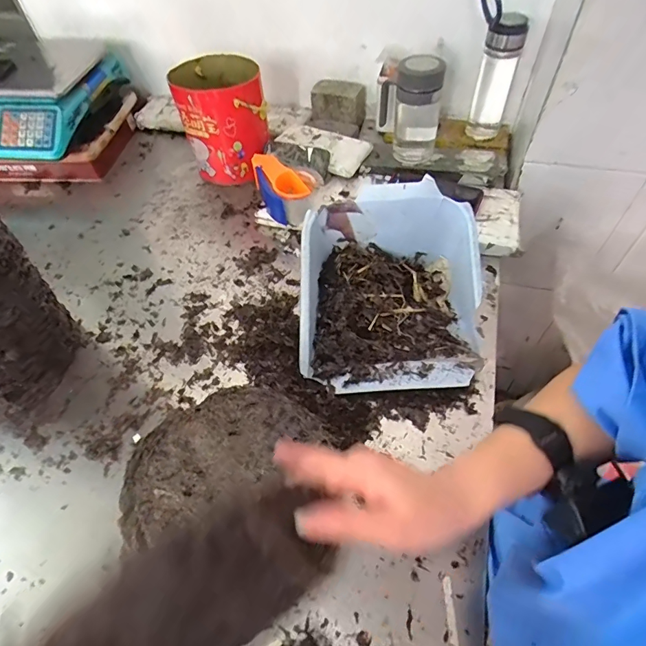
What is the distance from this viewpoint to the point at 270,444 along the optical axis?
43.9cm

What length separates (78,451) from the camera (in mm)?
527

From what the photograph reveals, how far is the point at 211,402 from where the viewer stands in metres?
0.471

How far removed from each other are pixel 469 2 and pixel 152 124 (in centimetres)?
77.3

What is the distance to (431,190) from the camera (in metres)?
0.588

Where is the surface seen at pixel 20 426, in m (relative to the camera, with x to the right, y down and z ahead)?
(-0.408, 0.139, 0.550)

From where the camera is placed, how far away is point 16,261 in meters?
0.503

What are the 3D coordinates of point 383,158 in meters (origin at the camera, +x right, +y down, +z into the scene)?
(0.123, -0.332, 0.823)

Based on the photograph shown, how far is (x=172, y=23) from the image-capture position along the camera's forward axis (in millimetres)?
1020

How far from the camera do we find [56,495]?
498 mm

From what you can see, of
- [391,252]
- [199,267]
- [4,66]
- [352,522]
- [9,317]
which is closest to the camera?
[352,522]

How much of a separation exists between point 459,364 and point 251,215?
49.5 centimetres

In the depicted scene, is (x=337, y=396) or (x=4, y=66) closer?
(x=337, y=396)

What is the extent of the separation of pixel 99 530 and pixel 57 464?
11.3cm

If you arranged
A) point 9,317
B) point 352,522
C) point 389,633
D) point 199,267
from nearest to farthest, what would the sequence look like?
point 352,522
point 389,633
point 9,317
point 199,267

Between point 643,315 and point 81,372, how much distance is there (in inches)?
26.78

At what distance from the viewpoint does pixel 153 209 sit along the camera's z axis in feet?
2.780

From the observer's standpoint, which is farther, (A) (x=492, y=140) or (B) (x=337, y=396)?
(A) (x=492, y=140)

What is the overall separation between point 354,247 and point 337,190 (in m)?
0.213

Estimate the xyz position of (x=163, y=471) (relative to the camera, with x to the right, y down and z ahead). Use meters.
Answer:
(-0.167, 0.156, 0.428)

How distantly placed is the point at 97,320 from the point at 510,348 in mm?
1083

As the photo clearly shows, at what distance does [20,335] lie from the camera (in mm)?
510

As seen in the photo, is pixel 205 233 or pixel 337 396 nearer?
pixel 337 396
